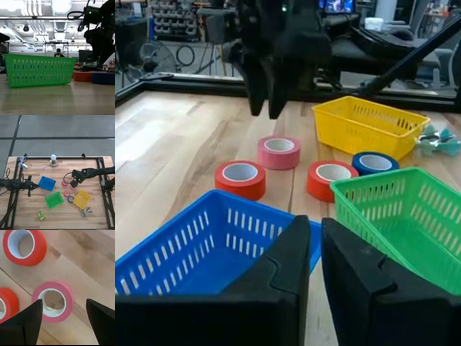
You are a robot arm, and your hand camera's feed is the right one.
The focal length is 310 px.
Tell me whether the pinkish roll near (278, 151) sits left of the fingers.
yes
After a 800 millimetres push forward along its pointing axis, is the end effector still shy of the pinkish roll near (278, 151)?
no
